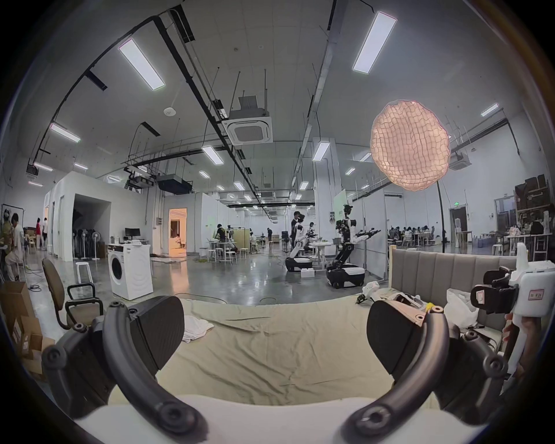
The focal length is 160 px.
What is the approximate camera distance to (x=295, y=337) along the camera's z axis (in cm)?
69.5

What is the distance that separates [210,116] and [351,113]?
15.536ft

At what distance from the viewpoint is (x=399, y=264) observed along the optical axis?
109.3 centimetres

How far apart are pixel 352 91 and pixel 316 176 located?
3709mm

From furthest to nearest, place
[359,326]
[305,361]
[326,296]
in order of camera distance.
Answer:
[326,296], [359,326], [305,361]

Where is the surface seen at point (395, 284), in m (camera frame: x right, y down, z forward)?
(1.013, 0.536, 1.117)

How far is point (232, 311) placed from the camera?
1.01 metres

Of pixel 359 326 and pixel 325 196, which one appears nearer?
pixel 359 326

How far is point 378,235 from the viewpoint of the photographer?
2928 mm

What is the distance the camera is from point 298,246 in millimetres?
4391

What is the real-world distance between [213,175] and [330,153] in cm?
576.4

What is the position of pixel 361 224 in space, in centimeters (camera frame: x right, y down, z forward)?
(207.4, 3.6, 373.0)

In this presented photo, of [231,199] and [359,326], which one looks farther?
[231,199]

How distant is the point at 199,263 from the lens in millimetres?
5493

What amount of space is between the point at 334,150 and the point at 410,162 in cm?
625.0

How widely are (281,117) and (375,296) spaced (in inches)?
242.47

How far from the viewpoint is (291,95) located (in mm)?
4094

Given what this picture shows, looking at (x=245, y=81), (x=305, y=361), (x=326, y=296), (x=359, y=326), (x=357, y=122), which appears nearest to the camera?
(x=305, y=361)

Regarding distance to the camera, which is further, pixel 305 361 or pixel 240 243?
pixel 240 243

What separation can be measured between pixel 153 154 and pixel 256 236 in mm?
6726

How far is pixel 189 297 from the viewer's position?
2243 mm

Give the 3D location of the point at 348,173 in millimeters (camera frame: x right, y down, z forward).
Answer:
(3799, -2676, 8044)

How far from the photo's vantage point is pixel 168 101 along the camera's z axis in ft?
11.62
